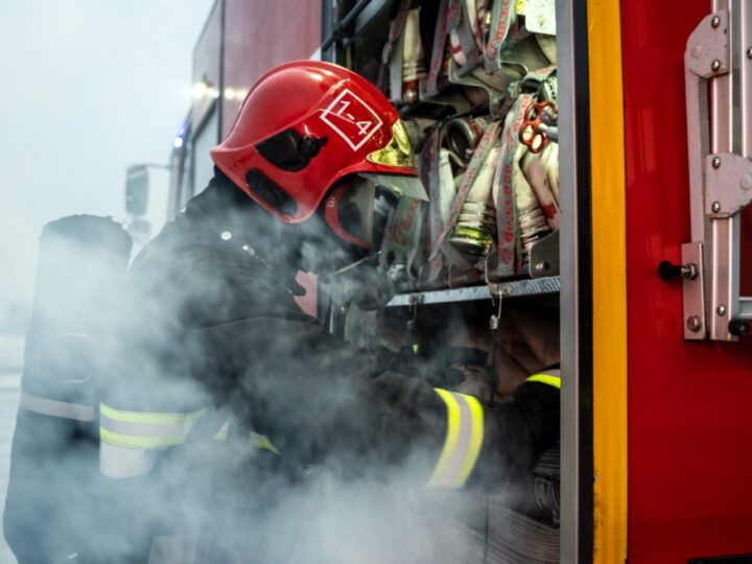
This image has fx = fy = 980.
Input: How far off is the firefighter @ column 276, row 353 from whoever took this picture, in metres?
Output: ~1.286 m.
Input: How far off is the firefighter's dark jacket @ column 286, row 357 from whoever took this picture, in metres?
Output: ~1.286 m.
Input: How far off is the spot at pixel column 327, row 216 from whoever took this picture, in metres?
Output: ~1.606 m.
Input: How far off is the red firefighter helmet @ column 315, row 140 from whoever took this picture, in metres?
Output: ~1.561 m.
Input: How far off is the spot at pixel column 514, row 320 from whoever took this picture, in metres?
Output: ~1.716 m.
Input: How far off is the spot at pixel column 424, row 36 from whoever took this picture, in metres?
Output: ~2.105 m.
